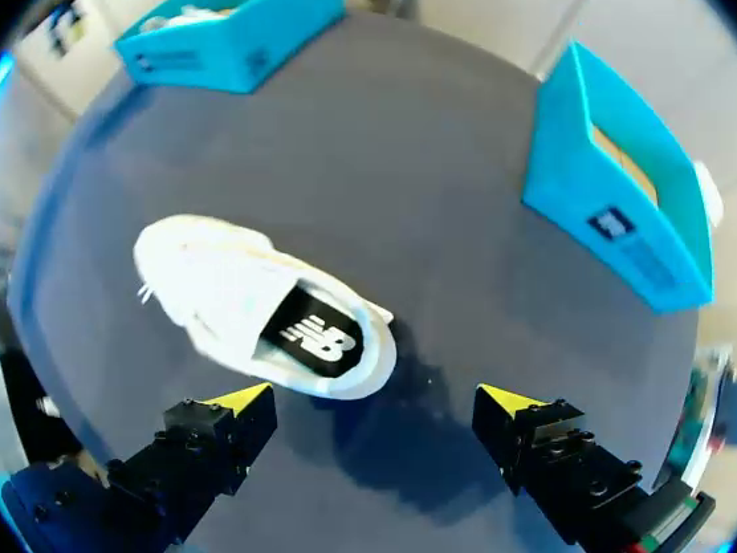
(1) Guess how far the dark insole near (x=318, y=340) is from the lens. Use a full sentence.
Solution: The dark insole near (x=318, y=340) lies at roughly 22.9 cm from the camera.
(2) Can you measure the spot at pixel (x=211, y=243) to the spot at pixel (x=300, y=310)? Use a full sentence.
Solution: The straight-line distance between the spot at pixel (x=211, y=243) and the spot at pixel (x=300, y=310) is 9.5 cm.
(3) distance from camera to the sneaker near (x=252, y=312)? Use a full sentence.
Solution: Relative to the camera, the sneaker near (x=252, y=312) sits at a depth of 17.1 cm.
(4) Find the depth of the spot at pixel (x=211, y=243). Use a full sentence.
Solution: The camera sees the spot at pixel (x=211, y=243) at a depth of 19.4 cm.
